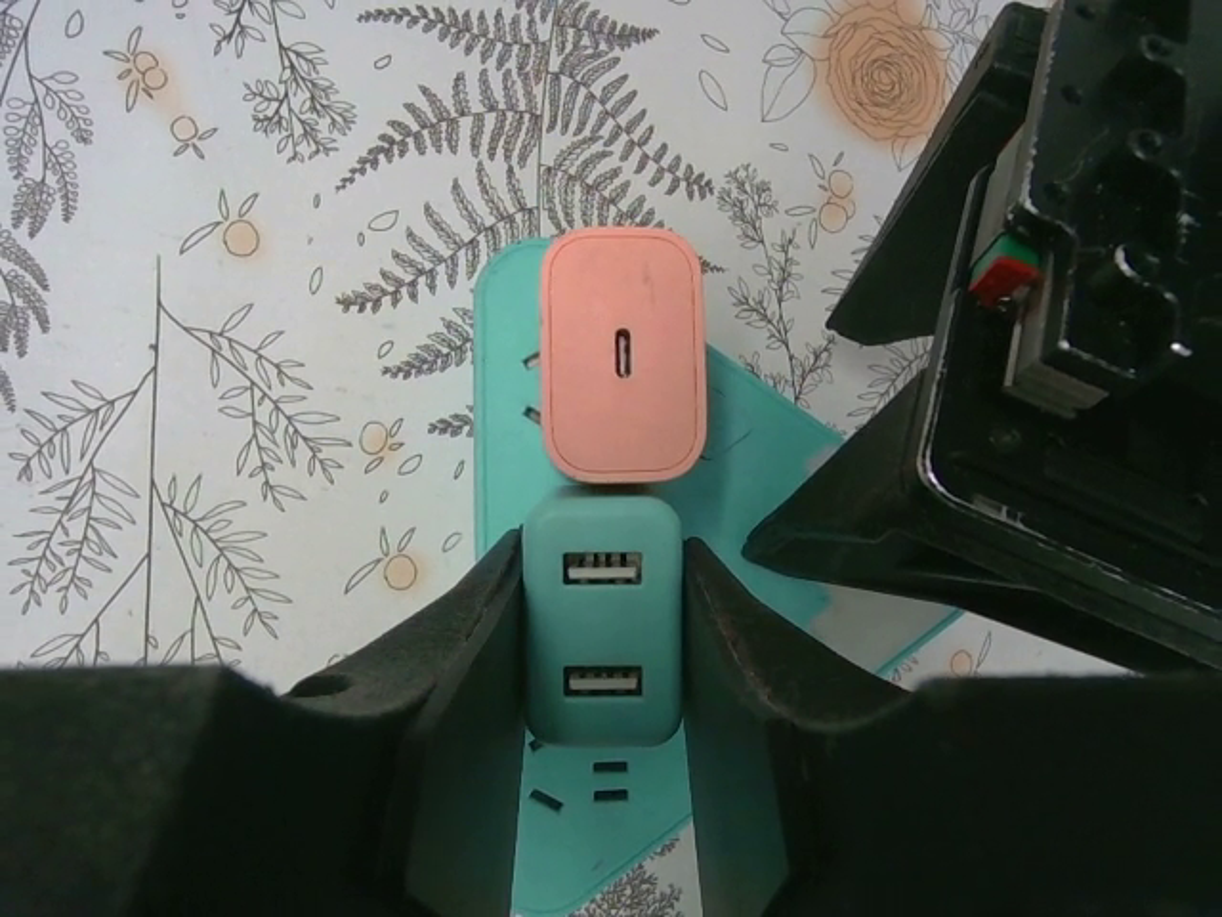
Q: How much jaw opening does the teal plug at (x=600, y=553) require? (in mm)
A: Approx. 24 millimeters
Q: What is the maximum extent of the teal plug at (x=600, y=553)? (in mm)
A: Approx. 40 millimeters
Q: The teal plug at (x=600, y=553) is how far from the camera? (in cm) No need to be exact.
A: Approx. 12 centimeters
